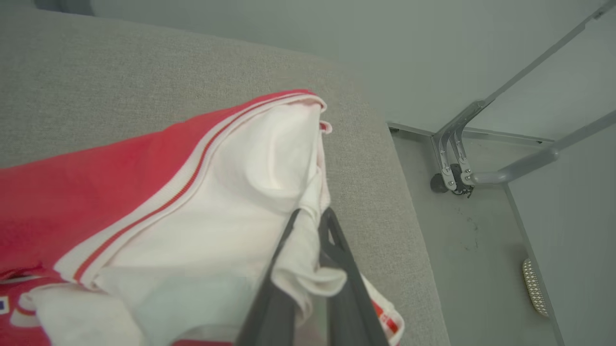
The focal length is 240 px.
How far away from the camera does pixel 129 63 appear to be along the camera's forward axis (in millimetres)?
209

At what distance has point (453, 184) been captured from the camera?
0.76 meters

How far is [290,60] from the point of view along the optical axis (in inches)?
11.26

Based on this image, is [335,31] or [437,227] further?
[437,227]

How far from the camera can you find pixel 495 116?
723 mm

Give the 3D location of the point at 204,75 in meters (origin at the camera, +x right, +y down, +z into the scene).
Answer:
(-0.100, -0.113, 0.229)

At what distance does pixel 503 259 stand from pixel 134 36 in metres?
1.05

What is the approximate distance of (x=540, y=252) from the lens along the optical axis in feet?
2.01

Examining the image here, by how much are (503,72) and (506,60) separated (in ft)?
0.12

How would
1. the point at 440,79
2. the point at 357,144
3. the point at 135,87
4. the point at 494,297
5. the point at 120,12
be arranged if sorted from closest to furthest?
the point at 135,87 → the point at 357,144 → the point at 120,12 → the point at 440,79 → the point at 494,297

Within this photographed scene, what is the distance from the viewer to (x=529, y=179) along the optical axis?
668 millimetres

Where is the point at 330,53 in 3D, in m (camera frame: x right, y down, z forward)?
(0.053, -0.320, 0.543)

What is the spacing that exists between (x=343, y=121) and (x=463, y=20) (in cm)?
42.9

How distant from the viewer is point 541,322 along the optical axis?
2.312 ft

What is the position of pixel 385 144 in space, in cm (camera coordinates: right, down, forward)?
(9.0, -5.4, 27.3)

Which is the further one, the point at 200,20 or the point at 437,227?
the point at 437,227

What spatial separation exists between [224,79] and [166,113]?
7.1 cm

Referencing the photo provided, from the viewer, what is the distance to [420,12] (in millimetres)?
456

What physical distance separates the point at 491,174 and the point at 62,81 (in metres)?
0.97

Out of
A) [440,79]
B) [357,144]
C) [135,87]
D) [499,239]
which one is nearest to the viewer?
[135,87]

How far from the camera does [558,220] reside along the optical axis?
579 mm

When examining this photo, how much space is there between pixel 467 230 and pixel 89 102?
0.92m
